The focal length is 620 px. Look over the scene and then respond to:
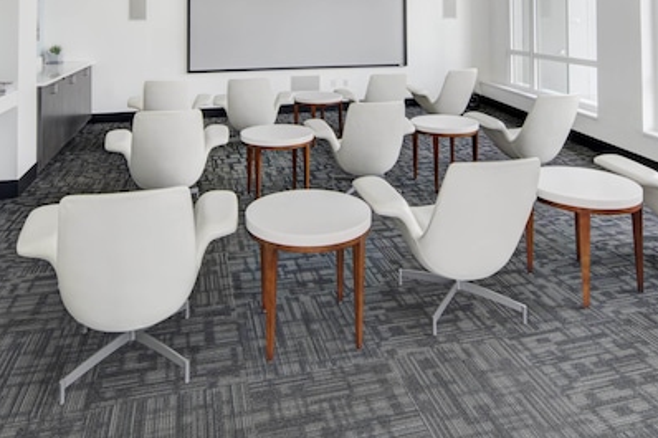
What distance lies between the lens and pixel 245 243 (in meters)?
4.21

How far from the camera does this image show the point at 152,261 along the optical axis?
90.0 inches

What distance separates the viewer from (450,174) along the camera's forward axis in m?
2.58

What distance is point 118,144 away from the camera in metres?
4.50

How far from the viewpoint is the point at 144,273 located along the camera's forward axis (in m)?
2.29

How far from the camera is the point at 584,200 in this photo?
3.03 metres

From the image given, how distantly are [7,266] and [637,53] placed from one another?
580 cm

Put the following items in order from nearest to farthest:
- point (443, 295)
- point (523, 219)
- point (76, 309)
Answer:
point (76, 309) < point (523, 219) < point (443, 295)

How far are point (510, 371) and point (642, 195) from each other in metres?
1.27

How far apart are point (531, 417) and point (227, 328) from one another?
142cm

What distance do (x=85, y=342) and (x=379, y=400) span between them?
138 centimetres

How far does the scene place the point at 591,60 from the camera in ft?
24.1

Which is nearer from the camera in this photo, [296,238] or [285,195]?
[296,238]

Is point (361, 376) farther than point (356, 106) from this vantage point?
No

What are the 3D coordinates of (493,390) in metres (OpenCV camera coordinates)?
(0.64, 0.66, 2.43)

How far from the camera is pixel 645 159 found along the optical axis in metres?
6.10

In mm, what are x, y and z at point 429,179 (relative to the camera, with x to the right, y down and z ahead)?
(945, -378, 5825)

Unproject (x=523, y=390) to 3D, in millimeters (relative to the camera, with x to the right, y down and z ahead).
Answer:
(750, 660, 2423)

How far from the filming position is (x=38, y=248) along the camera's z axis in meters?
2.42

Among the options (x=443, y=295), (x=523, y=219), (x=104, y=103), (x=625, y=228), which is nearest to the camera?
(x=523, y=219)

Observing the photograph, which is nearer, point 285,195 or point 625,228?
point 285,195

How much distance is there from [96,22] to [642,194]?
8.04 m

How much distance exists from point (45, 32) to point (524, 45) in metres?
6.99
